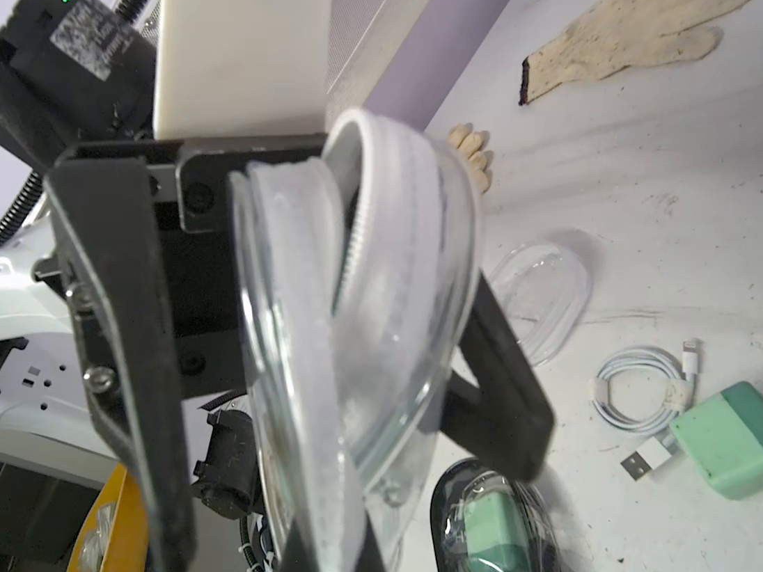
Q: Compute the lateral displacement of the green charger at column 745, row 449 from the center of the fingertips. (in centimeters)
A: 21.4 cm to the right
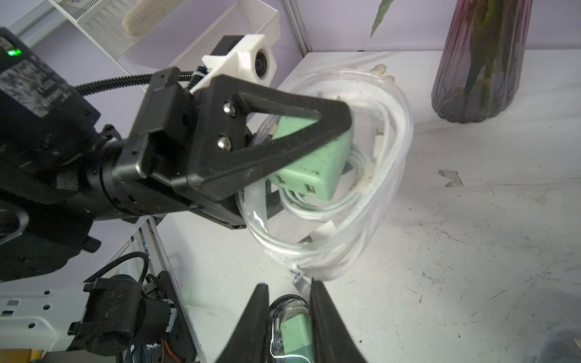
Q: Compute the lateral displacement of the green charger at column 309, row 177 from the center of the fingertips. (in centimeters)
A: 1.0 cm to the right
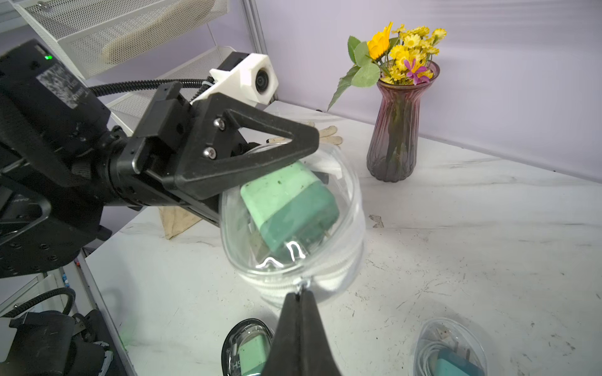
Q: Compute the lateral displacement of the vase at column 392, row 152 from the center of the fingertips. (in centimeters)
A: 19.1 cm to the right
